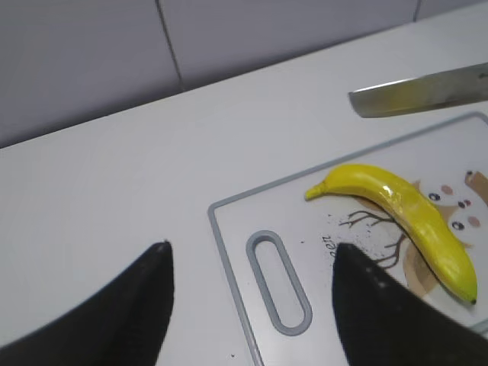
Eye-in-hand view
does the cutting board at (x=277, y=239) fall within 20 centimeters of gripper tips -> Nope.
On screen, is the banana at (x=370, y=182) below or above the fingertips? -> Above.
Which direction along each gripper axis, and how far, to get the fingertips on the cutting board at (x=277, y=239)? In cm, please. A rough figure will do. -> 3 centimeters to the right, 14 centimeters down, 26 centimeters forward.
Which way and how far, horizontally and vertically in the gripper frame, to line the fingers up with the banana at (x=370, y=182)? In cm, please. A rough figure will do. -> 13 centimeters to the right, 8 centimeters down.
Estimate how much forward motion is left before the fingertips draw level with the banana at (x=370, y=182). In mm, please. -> 275 millimeters.
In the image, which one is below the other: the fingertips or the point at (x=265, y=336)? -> The point at (x=265, y=336).
